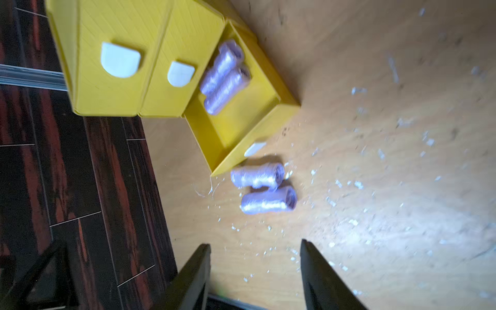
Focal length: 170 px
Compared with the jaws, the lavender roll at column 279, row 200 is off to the right.
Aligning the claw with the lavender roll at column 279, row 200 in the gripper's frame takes 4.3 centimeters to the right and 9.4 centimeters down.
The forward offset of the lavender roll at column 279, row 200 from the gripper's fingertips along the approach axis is 14.9 centimeters.
